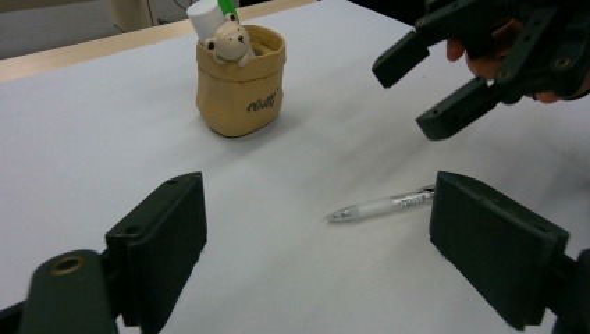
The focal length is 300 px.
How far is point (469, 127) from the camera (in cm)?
34.4
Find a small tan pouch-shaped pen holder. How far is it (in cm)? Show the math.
Position in the image: (238, 91)
Endpoints: (198, 81), (281, 81)
Size in pixels = 281 - 198 = 83 px
True size ~ 7.4 cm
Depth = focal length * true size / size in pixels = 300 * 7.4 / 83 = 26.7 cm
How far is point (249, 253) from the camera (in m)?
0.207
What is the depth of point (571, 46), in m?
0.147
